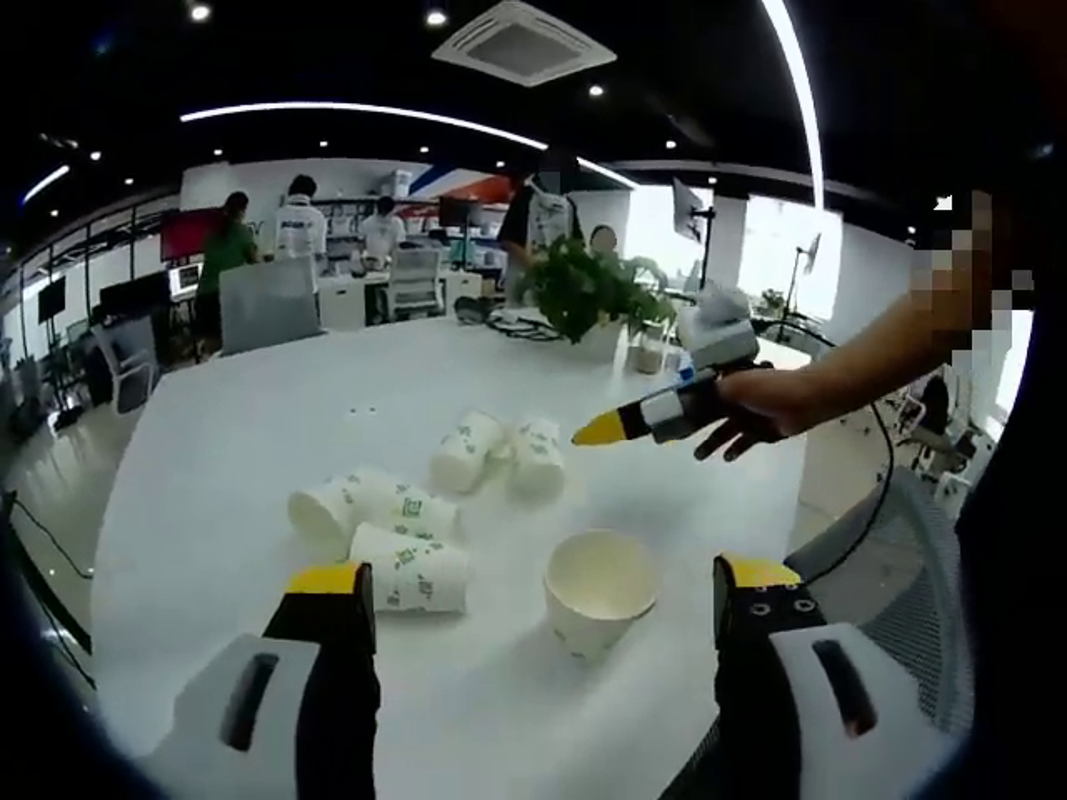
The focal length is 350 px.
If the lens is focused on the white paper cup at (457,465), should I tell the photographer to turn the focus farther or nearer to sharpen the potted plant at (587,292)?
farther

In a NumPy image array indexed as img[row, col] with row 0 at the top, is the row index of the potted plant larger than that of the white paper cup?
no

